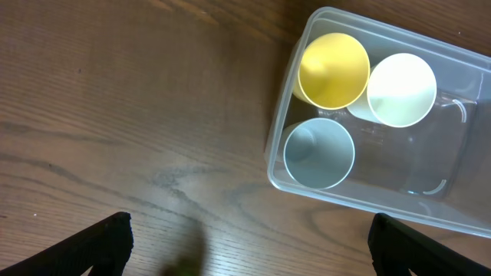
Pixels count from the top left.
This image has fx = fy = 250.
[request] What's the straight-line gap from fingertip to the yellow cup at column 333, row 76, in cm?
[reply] 28.3 cm
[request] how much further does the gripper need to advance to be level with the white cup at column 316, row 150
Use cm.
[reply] 22.8 cm
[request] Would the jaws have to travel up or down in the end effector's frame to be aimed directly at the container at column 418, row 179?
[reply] Down
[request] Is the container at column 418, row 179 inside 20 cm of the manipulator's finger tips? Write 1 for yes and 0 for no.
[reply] 0
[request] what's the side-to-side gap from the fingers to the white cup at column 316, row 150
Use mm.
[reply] Right by 94 mm
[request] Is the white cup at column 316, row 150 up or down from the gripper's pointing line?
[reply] Down
